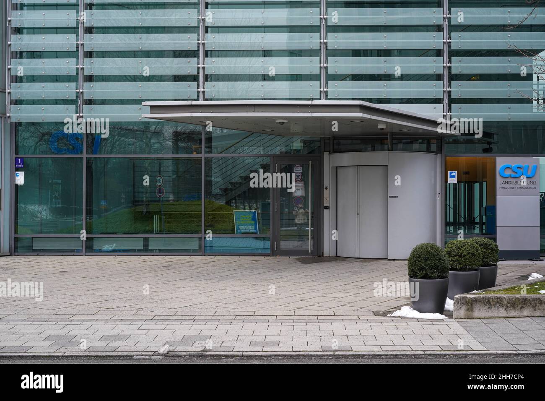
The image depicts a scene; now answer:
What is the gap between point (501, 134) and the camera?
14.8 meters

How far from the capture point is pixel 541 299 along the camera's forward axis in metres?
7.65

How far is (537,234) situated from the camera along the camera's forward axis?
14586mm

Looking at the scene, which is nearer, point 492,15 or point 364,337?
point 364,337

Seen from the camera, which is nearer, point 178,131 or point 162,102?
point 162,102

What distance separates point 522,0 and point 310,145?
21.2ft

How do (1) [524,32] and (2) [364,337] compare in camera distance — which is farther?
(1) [524,32]

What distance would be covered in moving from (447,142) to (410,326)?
8640 millimetres

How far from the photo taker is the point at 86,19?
1536cm

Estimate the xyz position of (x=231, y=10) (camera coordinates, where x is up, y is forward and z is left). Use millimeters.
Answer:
(4886, 15125, 1053)

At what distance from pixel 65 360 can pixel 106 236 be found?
9894mm

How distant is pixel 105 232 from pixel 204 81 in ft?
15.5

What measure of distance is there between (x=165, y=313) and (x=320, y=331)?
2.37m

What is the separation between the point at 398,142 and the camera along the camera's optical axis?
47.8 feet

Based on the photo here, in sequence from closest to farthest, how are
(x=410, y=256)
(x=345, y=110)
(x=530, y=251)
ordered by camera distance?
(x=410, y=256), (x=345, y=110), (x=530, y=251)

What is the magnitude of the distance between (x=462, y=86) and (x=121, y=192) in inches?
362

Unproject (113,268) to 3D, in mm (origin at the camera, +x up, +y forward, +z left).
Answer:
(-1515, 13141, 3560)

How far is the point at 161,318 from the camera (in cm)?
775

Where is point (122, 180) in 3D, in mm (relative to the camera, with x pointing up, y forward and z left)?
(534, 15414, 3945)

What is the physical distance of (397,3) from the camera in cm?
1491

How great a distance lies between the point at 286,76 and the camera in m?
14.9

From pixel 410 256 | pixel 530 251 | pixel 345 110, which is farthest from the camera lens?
pixel 530 251

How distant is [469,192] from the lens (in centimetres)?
1483
